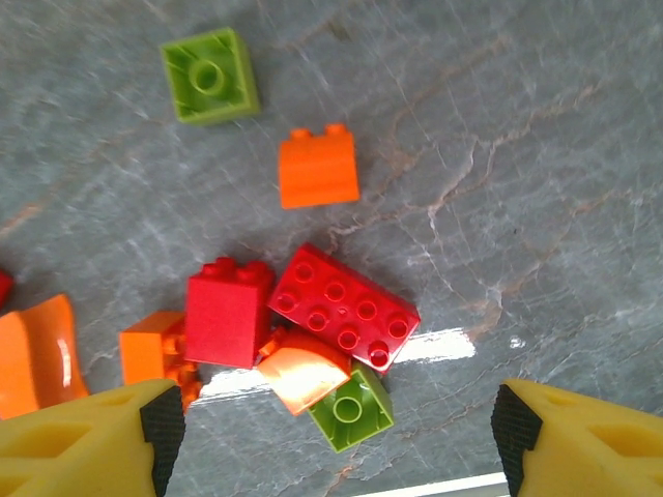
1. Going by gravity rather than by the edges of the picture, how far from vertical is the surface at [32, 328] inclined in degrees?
18
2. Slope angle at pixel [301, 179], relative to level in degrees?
17
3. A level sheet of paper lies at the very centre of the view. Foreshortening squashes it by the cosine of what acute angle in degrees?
11
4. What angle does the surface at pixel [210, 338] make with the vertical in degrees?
87
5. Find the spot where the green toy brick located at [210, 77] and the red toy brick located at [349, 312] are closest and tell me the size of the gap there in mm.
61
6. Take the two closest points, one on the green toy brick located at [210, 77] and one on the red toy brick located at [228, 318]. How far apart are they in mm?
60
